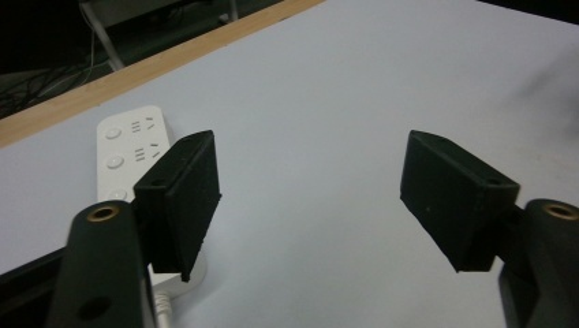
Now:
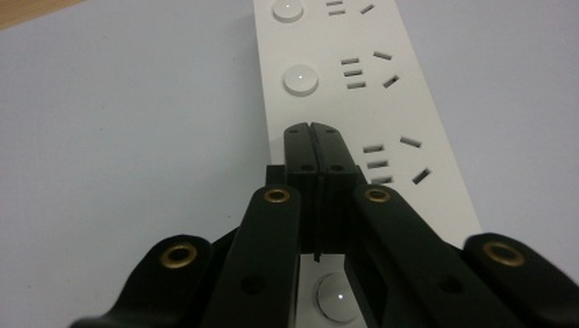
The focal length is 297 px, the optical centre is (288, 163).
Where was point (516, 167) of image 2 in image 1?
[231, 181]
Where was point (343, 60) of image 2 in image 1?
[136, 150]
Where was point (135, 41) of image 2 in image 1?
[35, 162]
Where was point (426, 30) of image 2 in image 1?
[199, 129]
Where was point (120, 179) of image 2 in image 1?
[22, 233]
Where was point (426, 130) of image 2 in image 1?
hidden
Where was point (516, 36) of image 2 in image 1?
[241, 124]
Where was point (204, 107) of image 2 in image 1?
[76, 187]
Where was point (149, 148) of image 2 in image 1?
[41, 214]
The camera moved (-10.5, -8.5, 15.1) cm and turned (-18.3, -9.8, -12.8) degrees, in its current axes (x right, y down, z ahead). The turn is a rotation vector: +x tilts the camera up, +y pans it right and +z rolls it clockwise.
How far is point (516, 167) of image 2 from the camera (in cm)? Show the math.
Match in image 1: (231, 181)
Lens distortion: small
With the camera's turn undone = (231, 181) rotated by (18.3, 9.8, 12.8) degrees = (290, 78)
Disparity in x = 290 - 516 = -226 px
Pixels from centre = 290 - 288 = 2 px
Depth = (focal length × move right - pixels from centre × move ahead) / disparity = (297 × (-10.5) - 2 × 15.1) / (-226) = (-3118.5 - 30.2) / (-226) = -3148.7 / (-226) = 13.9 cm
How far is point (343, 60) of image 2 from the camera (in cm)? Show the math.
Match in image 1: (136, 150)
Lens distortion: small
With the camera's turn undone = (136, 150) rotated by (18.3, 9.8, 12.8) degrees = (203, 26)
Disparity in x = 203 - 343 = -140 px
Pixels from centre = 203 - 288 = -85 px
Depth = (focal length × move right - pixels from centre × move ahead) / disparity = (297 × (-10.5) - (-85) × 15.1) / (-140) = (-3118.5 - (-1283.5)) / (-140) = -1835 / (-140) = 13.1 cm
